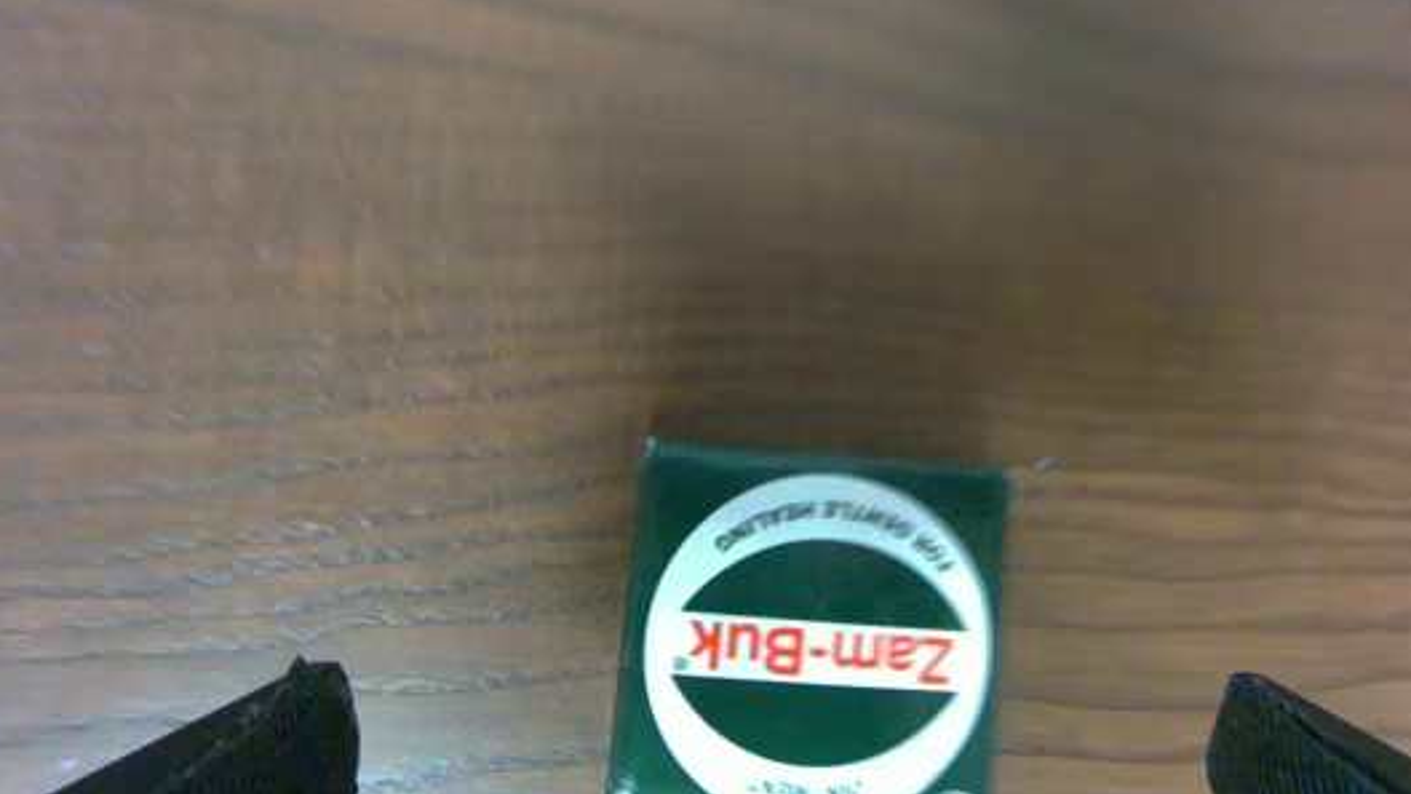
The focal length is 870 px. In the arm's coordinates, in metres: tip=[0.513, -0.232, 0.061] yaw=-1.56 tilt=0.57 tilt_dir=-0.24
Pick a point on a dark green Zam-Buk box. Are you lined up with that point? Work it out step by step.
Dark green Zam-Buk box: pixel (808, 634)
Where the gripper would land: (739, 675)
Error right in the picture ~ 0.011 m
Error up in the picture ~ 0.006 m
Picture right, in the arm's axes = (cos(yaw), sin(yaw)) = (cos(-1.56), sin(-1.56)) = (0.011, -1.000)
Picture up, in the arm's axes = (-sin(yaw), cos(yaw)) = (1.000, 0.011)
Move = error right * picture right + error up * picture up = 0.011 * (0.011, -1.000) + 0.006 * (1.000, 0.011) = (0.006, -0.011) m
Target = tip + move = (0.513, -0.232) + (0.006, -0.011) = (0.519, -0.243) m
Length of the move = sqrt(0.006**2 + (-0.011)**2) = 0.013 m
Lined up (within 0.02 m)? 0.013 < 0.02, so yes
